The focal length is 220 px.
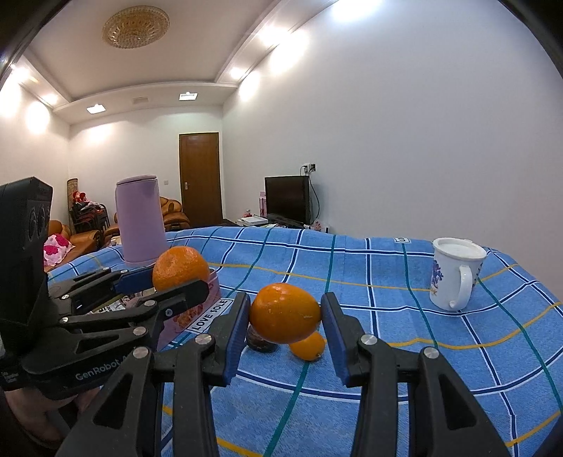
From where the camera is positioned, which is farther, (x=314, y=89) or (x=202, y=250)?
(x=314, y=89)

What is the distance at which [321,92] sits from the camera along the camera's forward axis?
157.7 centimetres

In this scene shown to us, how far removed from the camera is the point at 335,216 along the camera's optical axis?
176.8 centimetres

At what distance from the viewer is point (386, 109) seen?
44.13 inches

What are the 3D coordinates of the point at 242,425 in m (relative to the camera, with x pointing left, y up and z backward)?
(0.034, -0.151, -0.128)

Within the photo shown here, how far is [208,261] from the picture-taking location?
478mm

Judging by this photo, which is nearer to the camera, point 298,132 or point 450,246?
point 450,246

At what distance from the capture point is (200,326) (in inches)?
10.33

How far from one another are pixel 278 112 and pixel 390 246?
7.768ft

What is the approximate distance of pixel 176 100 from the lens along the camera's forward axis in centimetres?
327.2

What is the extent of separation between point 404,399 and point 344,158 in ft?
5.494

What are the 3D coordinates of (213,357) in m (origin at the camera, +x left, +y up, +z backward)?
(0.026, -0.043, -0.070)

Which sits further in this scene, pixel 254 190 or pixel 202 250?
pixel 254 190

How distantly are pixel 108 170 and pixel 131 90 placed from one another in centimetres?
163.9

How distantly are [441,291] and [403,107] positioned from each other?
1296 millimetres

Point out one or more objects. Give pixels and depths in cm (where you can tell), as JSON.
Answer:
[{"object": "smaller orange", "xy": [284, 313], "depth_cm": 10.6}, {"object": "small orange fruit", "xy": [308, 346], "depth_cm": 20.0}, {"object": "dark round fruit", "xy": [259, 341]}, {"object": "white mug", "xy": [454, 272], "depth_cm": 23.6}, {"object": "lilac kettle", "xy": [141, 220], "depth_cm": 44.9}]

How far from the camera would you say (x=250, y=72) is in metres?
2.673

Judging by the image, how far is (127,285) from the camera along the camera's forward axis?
0.460 feet
